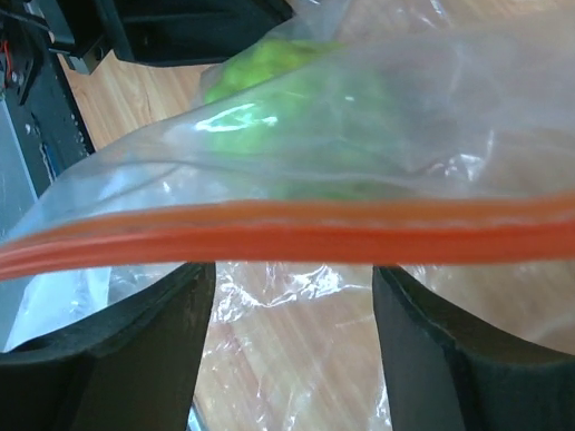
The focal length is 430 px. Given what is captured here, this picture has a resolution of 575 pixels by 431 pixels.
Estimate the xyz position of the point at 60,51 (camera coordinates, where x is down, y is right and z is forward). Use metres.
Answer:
(-0.069, -0.095, 0.186)

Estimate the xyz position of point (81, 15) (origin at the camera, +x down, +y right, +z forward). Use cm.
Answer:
(-8.4, -8.6, 18.5)

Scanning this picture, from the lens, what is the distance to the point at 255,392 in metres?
0.259

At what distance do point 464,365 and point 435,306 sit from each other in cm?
3.6

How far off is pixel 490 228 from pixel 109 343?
0.127 m

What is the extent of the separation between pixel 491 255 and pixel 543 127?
0.048 metres

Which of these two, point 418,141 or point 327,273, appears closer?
point 418,141

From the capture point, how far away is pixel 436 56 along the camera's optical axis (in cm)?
16.7

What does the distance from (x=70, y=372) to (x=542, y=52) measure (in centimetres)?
16.3

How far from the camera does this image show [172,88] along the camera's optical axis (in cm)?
29.4

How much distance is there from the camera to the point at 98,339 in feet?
0.262

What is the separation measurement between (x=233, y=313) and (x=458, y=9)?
0.200 meters

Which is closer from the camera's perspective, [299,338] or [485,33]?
[485,33]

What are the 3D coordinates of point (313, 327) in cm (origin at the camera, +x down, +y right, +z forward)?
(5.8, 1.4, 22.4)

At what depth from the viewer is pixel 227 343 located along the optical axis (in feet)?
0.898

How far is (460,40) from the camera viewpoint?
0.528 ft

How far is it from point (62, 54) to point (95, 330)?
0.486 ft

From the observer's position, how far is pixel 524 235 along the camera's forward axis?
146 millimetres

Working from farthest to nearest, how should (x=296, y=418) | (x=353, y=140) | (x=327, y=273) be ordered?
(x=296, y=418), (x=327, y=273), (x=353, y=140)

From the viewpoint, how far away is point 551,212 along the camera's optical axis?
5.63 inches

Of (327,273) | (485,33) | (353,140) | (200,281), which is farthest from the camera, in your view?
(327,273)

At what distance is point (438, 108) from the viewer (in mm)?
168

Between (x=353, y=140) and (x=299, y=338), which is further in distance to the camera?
(x=299, y=338)
